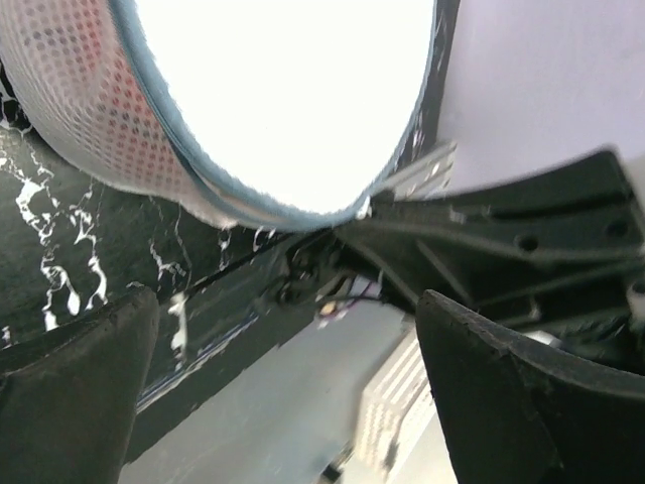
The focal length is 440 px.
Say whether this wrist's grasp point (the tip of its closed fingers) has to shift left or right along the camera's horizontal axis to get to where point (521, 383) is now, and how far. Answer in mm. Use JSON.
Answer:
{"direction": "right", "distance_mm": 51}

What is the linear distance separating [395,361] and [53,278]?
25.46 inches

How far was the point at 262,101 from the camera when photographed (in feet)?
0.46

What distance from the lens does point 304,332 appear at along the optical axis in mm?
498

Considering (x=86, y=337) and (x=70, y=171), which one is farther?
(x=70, y=171)

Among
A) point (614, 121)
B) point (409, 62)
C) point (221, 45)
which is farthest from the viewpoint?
point (614, 121)

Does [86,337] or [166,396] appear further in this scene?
[166,396]

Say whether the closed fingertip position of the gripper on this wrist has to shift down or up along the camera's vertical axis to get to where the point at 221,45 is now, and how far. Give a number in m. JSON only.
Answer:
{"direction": "up", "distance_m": 0.076}

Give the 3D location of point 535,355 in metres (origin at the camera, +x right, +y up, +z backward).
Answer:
(0.043, -0.023, -0.091)

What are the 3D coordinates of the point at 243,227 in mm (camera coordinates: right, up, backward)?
(-64, 12, -348)

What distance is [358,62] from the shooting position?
18.5cm

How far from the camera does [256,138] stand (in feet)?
0.46

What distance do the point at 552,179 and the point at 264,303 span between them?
0.28 metres

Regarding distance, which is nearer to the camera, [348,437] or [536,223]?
[536,223]

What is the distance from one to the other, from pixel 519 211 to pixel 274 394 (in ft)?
1.24

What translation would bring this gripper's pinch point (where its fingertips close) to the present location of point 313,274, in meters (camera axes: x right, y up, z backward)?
(0.003, -0.015, -0.305)

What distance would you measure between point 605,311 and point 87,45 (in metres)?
0.23

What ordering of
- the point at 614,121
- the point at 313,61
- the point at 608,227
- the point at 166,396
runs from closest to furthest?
the point at 313,61 → the point at 608,227 → the point at 166,396 → the point at 614,121

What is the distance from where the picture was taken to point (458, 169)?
691 millimetres

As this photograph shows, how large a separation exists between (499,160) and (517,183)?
1.567 feet

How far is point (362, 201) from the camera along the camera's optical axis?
190 mm

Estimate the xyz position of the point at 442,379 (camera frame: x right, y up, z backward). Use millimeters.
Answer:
(34, -39, -126)

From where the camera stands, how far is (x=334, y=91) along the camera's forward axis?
174mm

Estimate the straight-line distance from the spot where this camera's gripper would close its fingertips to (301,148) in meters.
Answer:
0.06

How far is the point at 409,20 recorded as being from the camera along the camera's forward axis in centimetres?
20.6

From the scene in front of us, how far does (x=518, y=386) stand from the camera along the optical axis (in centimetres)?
8.6

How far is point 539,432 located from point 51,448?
92mm
